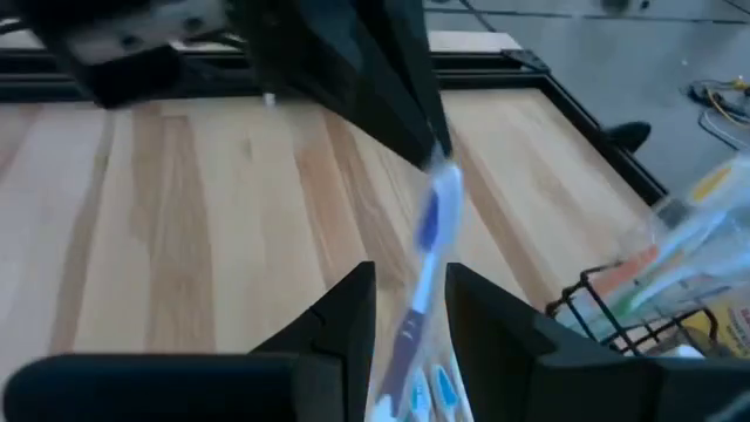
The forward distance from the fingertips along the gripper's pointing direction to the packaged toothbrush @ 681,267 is 2.5 inches.
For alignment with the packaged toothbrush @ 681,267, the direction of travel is right.
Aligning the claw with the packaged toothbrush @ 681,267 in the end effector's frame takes 5.3 inches right and 1.3 inches down.
